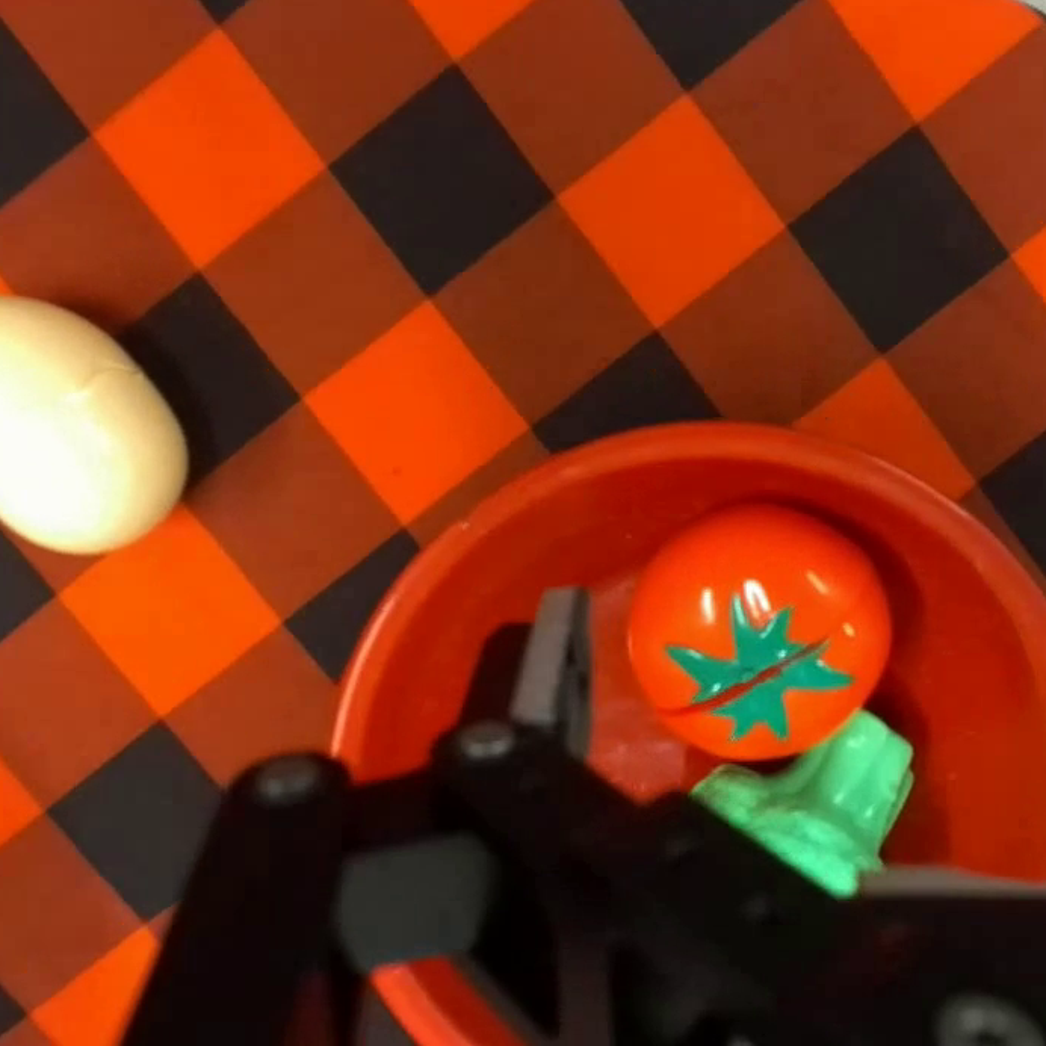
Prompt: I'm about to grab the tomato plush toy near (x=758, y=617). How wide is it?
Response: 2 in

